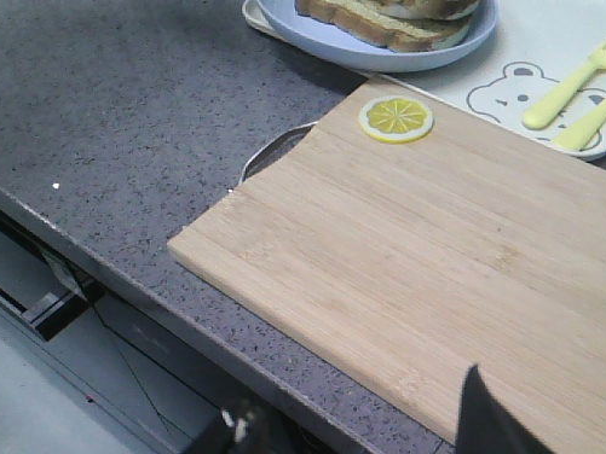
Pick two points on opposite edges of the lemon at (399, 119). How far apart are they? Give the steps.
Physical size ≈ 5.7 cm
Opposite edges: (358, 119), (432, 119)
Apparent size = 432 - 358 = 74 px
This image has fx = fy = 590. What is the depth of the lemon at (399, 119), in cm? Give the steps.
Depth = focal length × physical size / apparent size = 590 × 5.7 / 74 = 45.4 cm
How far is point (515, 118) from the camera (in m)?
0.49
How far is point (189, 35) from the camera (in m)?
0.57
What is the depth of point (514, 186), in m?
0.42
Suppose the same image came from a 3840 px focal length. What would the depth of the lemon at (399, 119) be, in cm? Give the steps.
Depth = focal length × physical size / apparent size = 3840 × 5.7 / 74 = 295.8 cm
